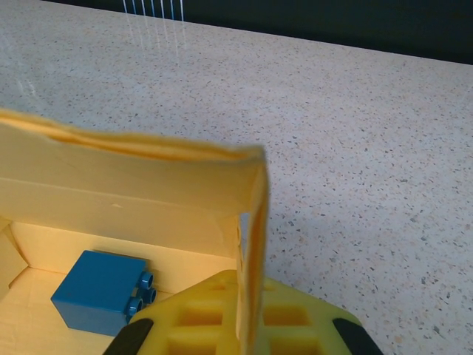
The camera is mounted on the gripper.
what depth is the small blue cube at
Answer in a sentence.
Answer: I'd estimate 14.9 cm.
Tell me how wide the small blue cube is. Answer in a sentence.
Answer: That'd be about 4.9 cm.
